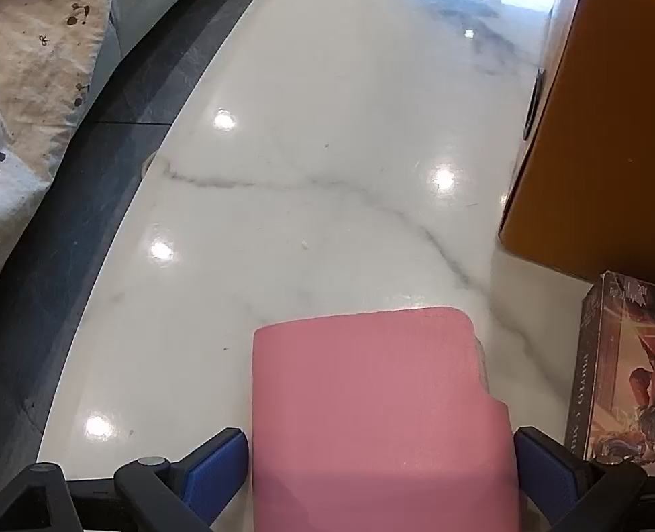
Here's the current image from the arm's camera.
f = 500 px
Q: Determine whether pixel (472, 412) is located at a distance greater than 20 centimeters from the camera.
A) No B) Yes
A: A
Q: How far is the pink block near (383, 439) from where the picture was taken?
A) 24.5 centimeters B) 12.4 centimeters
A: B
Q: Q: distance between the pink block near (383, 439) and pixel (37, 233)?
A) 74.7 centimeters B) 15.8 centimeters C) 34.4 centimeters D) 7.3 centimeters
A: A
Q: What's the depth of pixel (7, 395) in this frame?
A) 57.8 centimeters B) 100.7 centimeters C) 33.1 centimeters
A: A
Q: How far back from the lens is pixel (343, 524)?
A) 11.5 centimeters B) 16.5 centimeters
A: A
